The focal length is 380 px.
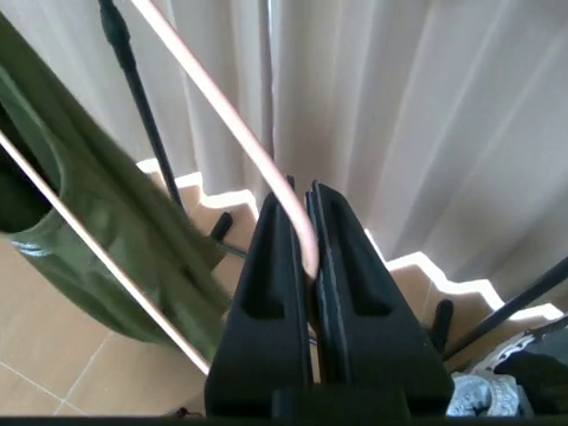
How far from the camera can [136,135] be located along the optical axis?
116.9cm

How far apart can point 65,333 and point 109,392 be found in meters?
0.236

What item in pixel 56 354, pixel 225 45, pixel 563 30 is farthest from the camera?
pixel 56 354

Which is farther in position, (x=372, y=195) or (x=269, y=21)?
(x=372, y=195)

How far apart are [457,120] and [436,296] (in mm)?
583

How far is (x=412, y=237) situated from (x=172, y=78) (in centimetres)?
76.4

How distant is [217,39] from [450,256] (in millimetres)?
837

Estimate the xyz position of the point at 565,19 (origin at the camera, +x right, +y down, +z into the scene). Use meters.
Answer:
(0.395, -0.272, 0.549)

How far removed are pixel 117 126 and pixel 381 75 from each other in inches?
31.64

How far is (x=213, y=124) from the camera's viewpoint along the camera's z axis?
1.016 meters

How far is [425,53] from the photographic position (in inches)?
25.82

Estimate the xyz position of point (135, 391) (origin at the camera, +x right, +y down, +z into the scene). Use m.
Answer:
(-0.416, 0.500, 1.069)

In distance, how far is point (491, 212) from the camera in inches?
35.26

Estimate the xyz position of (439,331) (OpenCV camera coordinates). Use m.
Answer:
(0.422, 0.323, 1.055)

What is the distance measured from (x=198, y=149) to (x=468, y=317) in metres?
0.911

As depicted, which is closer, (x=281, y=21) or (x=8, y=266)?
(x=281, y=21)

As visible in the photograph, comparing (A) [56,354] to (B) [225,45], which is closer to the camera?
(B) [225,45]

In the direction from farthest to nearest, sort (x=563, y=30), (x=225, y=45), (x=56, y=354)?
(x=56, y=354) > (x=225, y=45) > (x=563, y=30)

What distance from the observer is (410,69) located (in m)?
0.688

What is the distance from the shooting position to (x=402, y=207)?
1010mm

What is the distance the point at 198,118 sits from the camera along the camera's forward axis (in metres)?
1.021

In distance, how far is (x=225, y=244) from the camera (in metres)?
1.249

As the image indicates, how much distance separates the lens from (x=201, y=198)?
132.2cm
